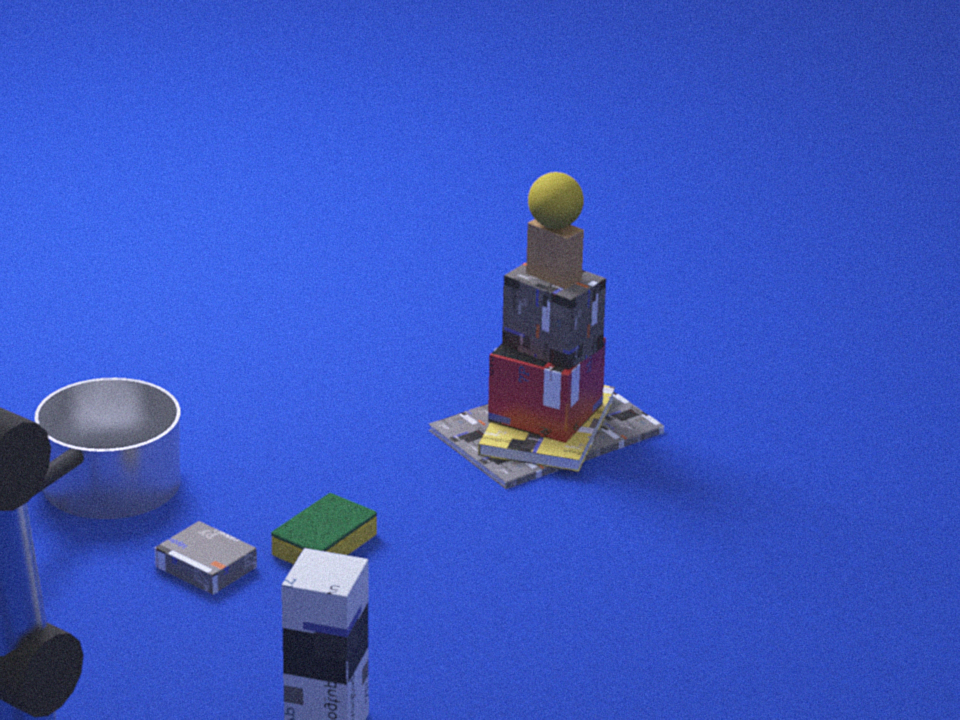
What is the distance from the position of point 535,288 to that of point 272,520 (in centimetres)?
41.7

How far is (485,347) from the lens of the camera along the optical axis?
3.715 metres

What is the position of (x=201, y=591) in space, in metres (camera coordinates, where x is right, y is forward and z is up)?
(-0.314, 3.208, -0.261)

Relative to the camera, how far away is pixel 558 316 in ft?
11.125

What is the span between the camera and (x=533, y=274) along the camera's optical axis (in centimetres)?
341.6

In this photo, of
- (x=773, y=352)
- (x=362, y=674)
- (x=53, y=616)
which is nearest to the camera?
(x=362, y=674)

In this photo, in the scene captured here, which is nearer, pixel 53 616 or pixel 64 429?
pixel 53 616

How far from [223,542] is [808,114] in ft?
4.929

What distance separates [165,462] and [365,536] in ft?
0.839

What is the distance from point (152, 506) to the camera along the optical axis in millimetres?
3353

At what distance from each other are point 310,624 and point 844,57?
1.998m

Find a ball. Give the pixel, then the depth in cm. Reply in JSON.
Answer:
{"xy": [555, 200], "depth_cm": 333.4}

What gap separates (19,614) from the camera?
270.3 centimetres

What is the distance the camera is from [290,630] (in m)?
2.897

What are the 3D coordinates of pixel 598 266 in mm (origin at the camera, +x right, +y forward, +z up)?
(163, 3921, 129)

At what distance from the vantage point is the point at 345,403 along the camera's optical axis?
3.581 metres

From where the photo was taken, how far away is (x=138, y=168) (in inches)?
164.09

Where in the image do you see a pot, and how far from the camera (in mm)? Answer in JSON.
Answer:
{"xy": [111, 426], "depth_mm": 3462}

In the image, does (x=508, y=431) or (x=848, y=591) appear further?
(x=508, y=431)
